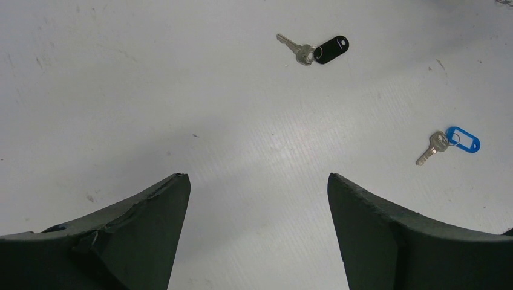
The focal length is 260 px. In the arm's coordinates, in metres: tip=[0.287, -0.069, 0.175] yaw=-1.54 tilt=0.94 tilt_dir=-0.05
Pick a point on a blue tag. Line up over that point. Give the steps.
Blue tag: pixel (460, 138)
Going straight down, the gripper lands at: (245, 171)
Error right in the picture ~ 0.275 m
Error up in the picture ~ 0.041 m
Picture right, in the arm's axes = (cos(yaw), sin(yaw)) = (cos(-1.54), sin(-1.54)) = (0.031, -1.000)
Picture up, in the arm's axes = (-sin(yaw), cos(yaw)) = (1.000, 0.031)
Move = error right * picture right + error up * picture up = 0.275 * (0.031, -1.000) + 0.041 * (1.000, 0.031) = (0.050, -0.274) m
Goal = tip + move = (0.287, -0.069) + (0.050, -0.274) = (0.337, -0.343) m
Length of the move = sqrt(0.050**2 + (-0.274)**2) = 0.279 m
Lined up already (within 0.02 m)? 0.279 >= 0.02, so no
